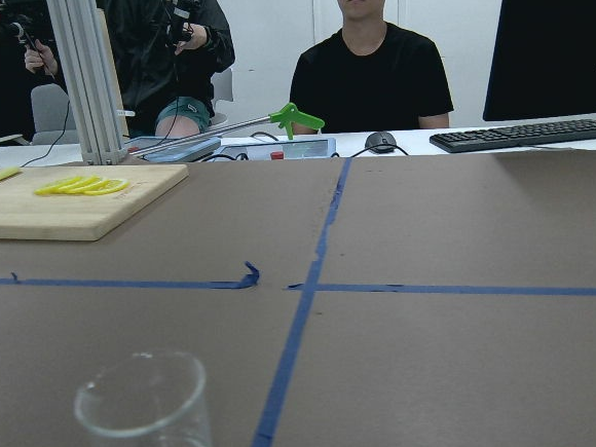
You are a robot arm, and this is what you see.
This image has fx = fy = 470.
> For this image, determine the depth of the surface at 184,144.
46.5 in
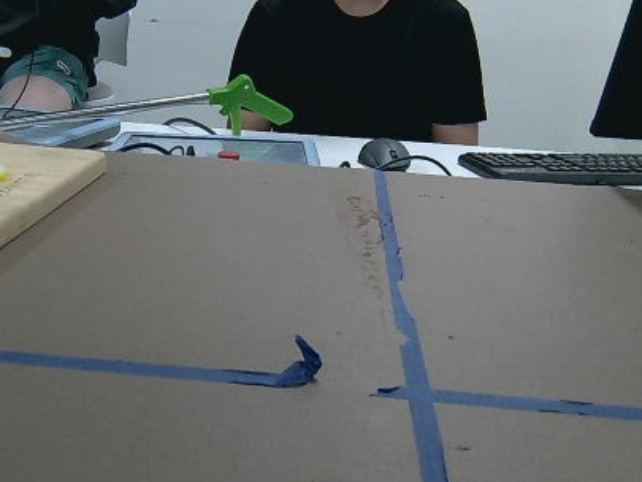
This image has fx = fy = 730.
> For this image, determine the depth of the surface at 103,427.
10.5 in
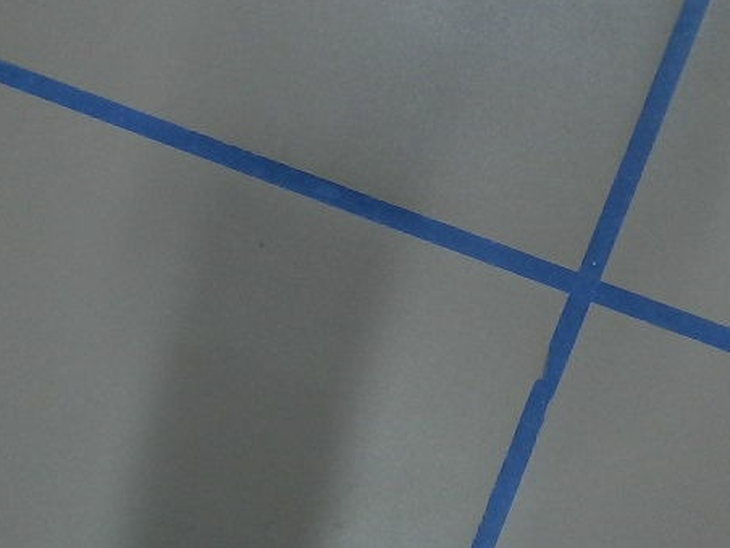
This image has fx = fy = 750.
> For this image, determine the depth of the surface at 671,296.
12.8 in
